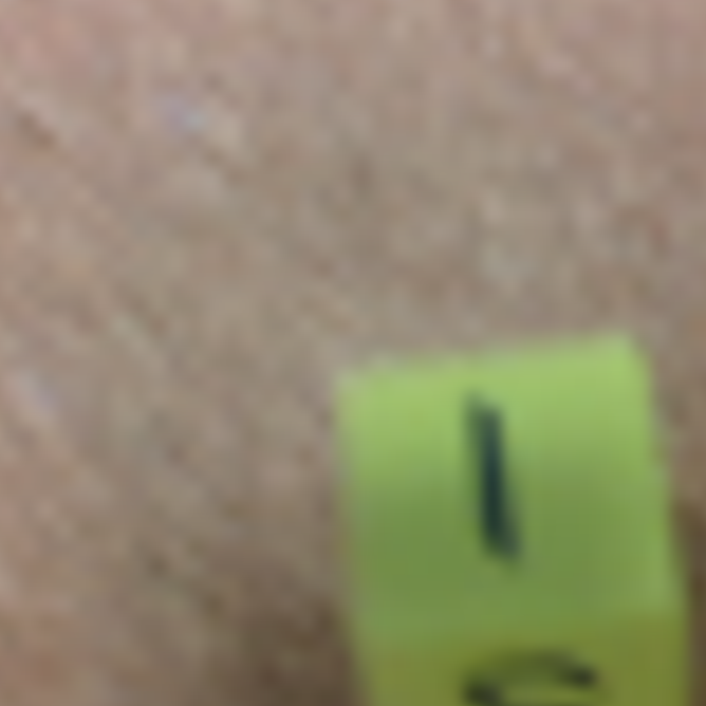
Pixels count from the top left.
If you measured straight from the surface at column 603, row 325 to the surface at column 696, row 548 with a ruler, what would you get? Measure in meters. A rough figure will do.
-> 0.04 m
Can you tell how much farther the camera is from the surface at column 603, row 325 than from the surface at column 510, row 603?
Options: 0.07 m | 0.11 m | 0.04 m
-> 0.07 m
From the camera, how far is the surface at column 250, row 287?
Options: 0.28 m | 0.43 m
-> 0.28 m
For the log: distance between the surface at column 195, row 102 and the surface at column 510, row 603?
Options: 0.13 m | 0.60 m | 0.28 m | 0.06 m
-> 0.13 m
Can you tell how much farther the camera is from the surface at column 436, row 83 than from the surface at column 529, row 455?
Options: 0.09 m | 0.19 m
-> 0.09 m
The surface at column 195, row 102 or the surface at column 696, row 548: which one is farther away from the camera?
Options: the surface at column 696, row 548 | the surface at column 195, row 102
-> the surface at column 195, row 102
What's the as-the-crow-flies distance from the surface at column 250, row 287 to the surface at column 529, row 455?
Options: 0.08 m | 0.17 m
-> 0.08 m
